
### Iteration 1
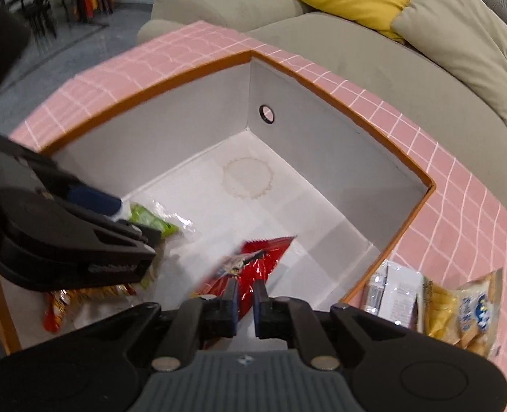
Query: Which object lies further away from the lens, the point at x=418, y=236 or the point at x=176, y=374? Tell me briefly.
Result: My answer is the point at x=418, y=236.

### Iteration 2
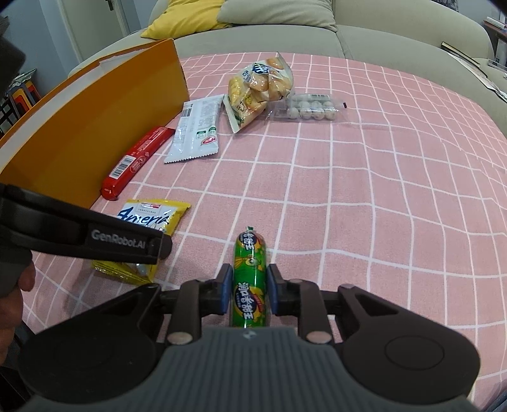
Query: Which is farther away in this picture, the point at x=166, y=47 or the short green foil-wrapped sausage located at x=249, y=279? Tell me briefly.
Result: My answer is the point at x=166, y=47.
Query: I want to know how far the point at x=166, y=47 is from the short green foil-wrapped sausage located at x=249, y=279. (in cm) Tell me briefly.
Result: I'd say 30.5 cm.
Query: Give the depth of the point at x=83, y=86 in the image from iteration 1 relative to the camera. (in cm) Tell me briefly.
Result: Somewhere near 38.0 cm.

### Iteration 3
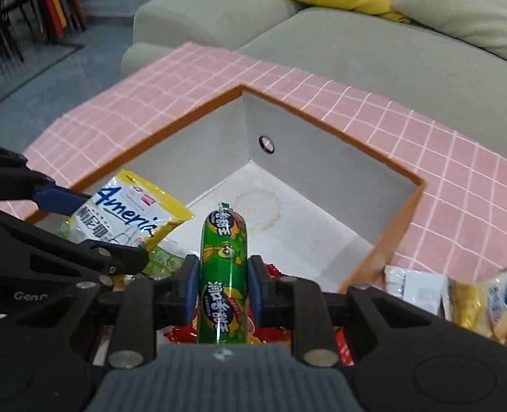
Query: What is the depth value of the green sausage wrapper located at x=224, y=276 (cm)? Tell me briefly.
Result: The camera is 13.1 cm from the green sausage wrapper located at x=224, y=276.
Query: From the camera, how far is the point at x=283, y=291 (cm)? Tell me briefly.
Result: Around 10.0 cm.
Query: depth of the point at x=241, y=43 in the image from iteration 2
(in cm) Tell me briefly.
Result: Maybe 53.0 cm.
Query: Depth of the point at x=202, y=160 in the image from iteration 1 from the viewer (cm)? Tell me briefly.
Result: Depth: 30.2 cm.
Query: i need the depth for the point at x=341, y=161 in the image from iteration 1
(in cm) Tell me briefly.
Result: Approximately 23.8 cm.
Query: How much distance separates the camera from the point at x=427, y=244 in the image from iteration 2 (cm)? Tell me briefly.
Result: It's about 15.8 cm away.
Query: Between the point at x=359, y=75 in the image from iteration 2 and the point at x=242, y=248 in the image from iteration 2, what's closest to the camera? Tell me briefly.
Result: Closer: the point at x=242, y=248 in the image from iteration 2
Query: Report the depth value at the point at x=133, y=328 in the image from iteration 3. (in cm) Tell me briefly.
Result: The depth is 6.7 cm.
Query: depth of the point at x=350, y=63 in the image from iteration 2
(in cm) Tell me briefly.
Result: It's roughly 38.6 cm from the lens.
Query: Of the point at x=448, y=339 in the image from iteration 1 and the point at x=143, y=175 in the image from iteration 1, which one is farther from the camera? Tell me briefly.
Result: That's the point at x=143, y=175 in the image from iteration 1.
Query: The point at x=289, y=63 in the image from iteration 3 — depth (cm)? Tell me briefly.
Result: Its depth is about 59.6 cm.
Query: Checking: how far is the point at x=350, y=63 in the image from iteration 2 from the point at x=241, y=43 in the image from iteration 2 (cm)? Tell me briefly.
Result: Around 31.5 cm.
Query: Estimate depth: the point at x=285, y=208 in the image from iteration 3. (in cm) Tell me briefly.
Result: It's roughly 36.5 cm from the lens.
